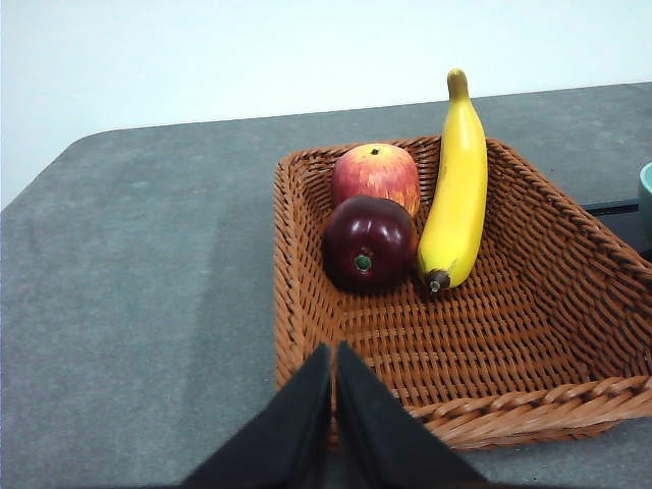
> is the dark red round fruit located at <370, 239> too wide for a gripper opening of 10 centimeters?
No
> As the image shows it, is the wicker basket located at <531, 351> left or right of the dark red round fruit located at <370, 239>?
right
> Picture-wise, does getting the wicker basket located at <531, 351> to the dark red round fruit located at <370, 239> require moving it down or up?
up
> vertically in the picture, does the yellow banana go down or up to reach the wicker basket located at <531, 351>?
down
> In which direction, left or right, would the yellow banana need to slide to be horizontally centred in this wrist-camera image?
left
